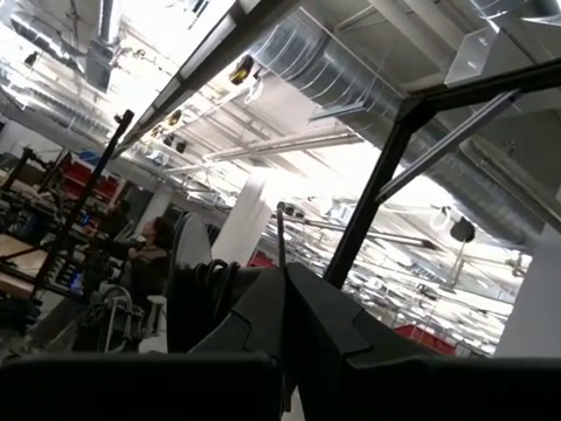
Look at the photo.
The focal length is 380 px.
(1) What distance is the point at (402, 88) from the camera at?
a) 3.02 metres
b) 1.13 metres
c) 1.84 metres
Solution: a)
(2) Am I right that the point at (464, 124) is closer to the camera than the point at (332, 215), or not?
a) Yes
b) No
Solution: a)
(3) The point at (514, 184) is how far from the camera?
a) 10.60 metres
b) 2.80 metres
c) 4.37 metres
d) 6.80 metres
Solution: b)
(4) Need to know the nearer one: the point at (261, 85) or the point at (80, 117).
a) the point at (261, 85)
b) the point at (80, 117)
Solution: a)
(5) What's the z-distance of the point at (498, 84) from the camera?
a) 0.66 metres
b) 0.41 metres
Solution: a)
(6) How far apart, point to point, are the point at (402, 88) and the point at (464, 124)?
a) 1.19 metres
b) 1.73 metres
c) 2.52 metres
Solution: c)
